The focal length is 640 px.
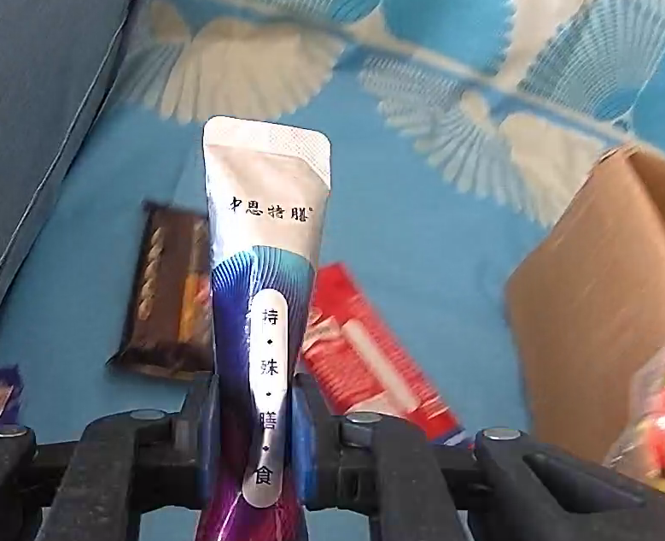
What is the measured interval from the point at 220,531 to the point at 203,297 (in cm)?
18.3

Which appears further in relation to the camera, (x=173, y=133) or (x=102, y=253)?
(x=173, y=133)

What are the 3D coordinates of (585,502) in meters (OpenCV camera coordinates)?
(0.039, 0.035, 0.088)

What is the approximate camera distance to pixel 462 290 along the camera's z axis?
0.41 meters

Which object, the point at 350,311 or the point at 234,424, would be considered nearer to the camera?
the point at 234,424

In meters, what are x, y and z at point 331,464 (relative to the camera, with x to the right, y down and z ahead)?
(0.000, 0.032, 0.100)

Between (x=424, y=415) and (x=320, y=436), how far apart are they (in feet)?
0.72

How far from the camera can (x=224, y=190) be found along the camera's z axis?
0.17m

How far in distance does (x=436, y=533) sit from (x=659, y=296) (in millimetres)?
243

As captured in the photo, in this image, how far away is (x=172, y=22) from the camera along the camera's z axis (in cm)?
49.4

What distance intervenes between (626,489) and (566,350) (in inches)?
10.40

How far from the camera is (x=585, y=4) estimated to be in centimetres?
52.6

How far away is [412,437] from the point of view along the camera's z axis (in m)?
0.10

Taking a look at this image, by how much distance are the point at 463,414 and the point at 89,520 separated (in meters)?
0.29

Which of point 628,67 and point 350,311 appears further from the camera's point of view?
point 628,67

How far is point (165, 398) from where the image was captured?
283 mm

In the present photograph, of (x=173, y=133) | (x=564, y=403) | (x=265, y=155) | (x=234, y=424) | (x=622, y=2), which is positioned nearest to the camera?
(x=234, y=424)

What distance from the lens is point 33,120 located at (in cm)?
25.6

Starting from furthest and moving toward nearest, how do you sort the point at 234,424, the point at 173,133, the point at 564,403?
the point at 173,133
the point at 564,403
the point at 234,424

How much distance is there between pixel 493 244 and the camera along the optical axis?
1.479ft

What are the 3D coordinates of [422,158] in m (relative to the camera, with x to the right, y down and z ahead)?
(0.071, -0.087, 0.491)

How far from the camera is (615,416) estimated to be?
28.0 cm
